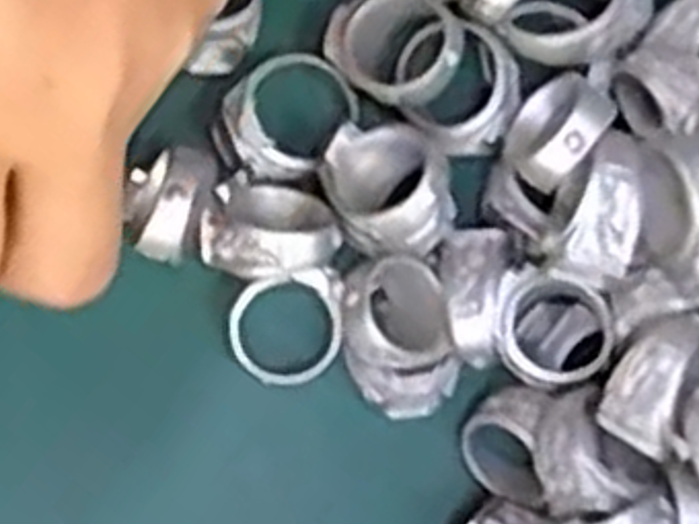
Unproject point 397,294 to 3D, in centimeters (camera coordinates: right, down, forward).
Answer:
(1.0, 0.6, 28.7)

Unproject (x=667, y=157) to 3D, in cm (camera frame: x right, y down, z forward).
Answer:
(5.8, -2.0, 26.4)

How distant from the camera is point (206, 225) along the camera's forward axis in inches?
10.99

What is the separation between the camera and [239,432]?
0.290 m

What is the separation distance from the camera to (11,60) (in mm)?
196

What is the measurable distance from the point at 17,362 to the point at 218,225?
5.3 cm

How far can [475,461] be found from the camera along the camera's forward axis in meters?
0.293

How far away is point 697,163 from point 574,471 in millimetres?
61

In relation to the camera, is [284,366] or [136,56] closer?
[136,56]

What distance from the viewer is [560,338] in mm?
290

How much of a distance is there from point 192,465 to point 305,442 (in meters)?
0.024

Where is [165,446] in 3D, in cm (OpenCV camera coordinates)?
(-3.8, 3.8, 28.9)

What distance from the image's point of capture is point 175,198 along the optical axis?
267 millimetres

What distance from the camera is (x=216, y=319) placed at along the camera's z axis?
28.9 centimetres

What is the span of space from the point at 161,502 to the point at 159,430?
14 mm

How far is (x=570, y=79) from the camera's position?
0.910ft

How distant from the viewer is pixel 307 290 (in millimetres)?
283

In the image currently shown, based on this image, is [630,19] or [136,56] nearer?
[136,56]

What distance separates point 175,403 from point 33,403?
0.097 feet

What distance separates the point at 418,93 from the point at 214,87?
43 mm

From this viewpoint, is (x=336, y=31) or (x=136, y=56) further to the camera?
(x=336, y=31)
